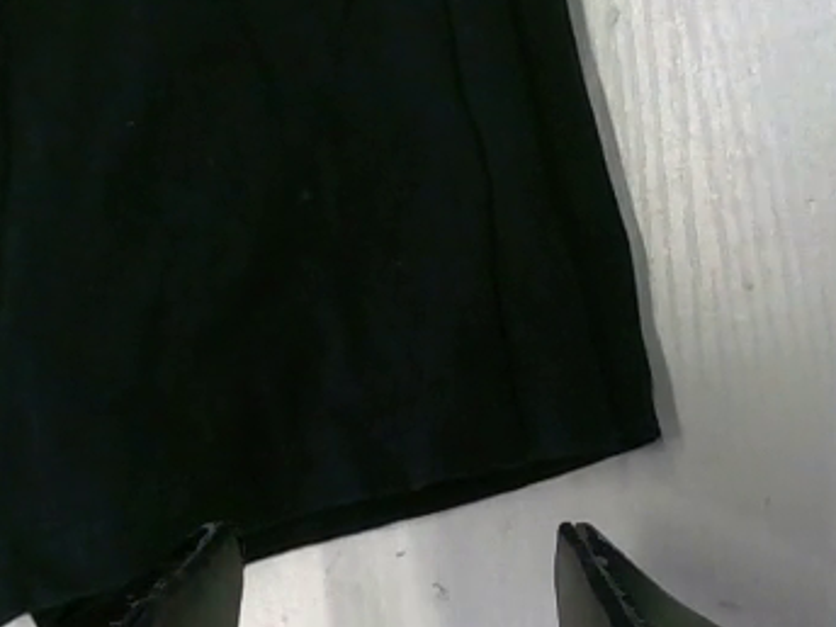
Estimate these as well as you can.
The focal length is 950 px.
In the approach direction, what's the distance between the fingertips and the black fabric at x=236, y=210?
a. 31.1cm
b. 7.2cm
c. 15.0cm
b

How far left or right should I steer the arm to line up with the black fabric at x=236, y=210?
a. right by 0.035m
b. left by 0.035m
b

